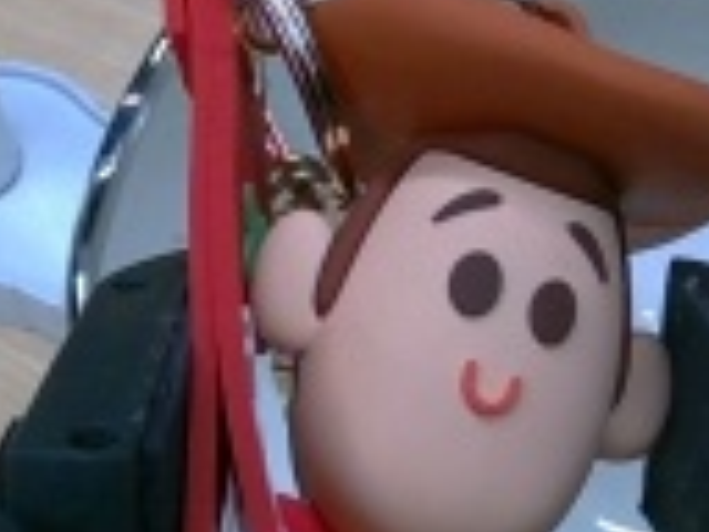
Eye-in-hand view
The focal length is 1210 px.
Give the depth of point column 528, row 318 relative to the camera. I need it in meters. 0.083 meters
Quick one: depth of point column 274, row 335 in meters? 0.092 meters
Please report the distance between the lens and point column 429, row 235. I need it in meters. 0.086 meters
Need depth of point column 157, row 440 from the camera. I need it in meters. 0.077 meters
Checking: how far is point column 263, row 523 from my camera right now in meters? 0.083 meters
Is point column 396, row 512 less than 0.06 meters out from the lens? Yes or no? No
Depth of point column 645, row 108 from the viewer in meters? 0.083 meters
